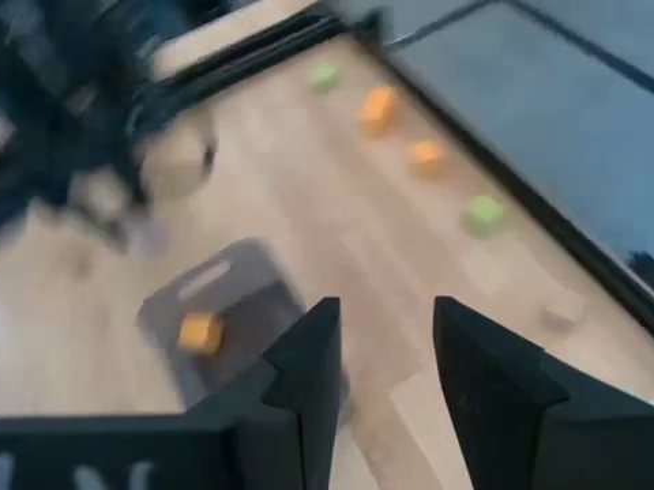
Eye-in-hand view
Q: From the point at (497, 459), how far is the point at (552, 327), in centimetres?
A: About 40.3 centimetres.
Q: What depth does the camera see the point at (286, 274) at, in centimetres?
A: About 51.6 centimetres.
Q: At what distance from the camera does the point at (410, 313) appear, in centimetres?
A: About 46.2 centimetres.
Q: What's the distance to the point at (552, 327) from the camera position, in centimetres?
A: About 42.2 centimetres.
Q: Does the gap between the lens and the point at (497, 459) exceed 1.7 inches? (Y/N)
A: Y.
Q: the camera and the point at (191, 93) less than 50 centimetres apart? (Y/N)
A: N.
